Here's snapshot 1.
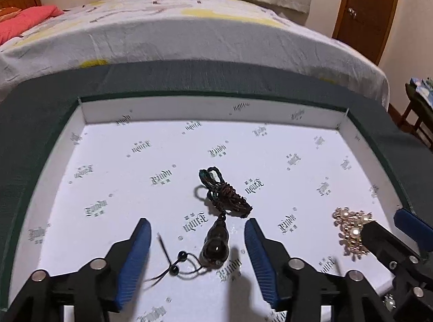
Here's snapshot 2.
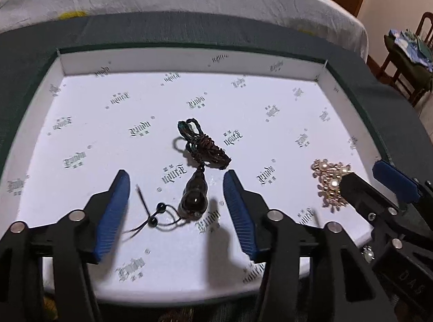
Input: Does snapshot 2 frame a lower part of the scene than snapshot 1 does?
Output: yes
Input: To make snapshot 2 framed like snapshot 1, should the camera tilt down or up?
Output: up
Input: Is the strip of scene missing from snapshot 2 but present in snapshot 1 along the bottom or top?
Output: top
